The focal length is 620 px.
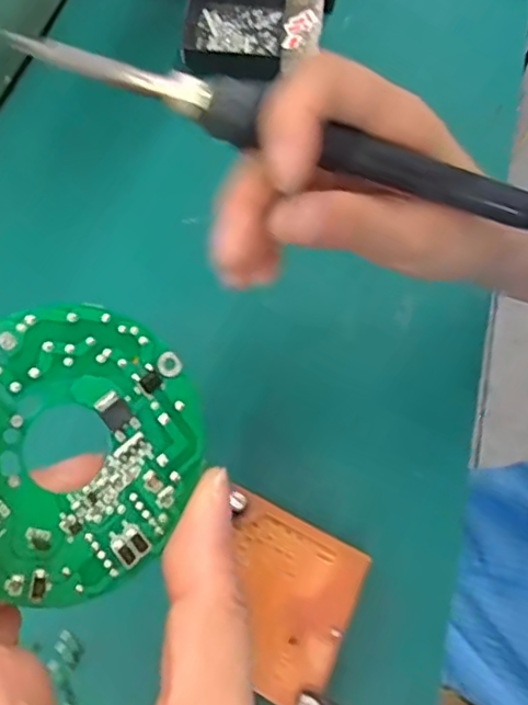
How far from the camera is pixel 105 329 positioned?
151 millimetres

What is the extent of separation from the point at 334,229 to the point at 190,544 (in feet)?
0.346

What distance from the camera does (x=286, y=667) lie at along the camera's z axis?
294 mm

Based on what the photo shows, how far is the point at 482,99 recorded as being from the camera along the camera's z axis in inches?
20.12

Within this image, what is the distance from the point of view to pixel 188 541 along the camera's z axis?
14.7cm

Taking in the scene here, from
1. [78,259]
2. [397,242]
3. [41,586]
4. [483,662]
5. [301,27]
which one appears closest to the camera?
[41,586]

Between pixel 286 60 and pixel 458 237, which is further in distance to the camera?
pixel 286 60

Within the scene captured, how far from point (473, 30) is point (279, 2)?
0.154m

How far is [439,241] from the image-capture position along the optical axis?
0.215 metres

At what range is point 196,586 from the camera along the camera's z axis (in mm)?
143

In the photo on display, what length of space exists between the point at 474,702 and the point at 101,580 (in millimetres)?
384

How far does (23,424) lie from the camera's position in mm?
143

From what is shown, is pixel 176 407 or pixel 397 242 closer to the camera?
pixel 176 407

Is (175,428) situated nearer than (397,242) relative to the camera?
Yes

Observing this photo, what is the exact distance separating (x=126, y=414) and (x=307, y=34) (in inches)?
13.56

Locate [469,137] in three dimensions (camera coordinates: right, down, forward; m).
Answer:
(0.182, -0.191, 0.542)

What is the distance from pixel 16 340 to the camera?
142 mm

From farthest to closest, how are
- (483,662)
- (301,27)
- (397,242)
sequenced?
(483,662)
(301,27)
(397,242)

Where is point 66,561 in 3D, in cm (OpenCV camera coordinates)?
(-4.5, 4.6, 14.5)

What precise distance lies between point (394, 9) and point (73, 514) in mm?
475

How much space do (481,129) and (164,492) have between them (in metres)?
0.490

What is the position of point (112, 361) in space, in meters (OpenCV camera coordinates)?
(-0.037, 0.002, 0.152)

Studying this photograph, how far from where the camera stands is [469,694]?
0.450m
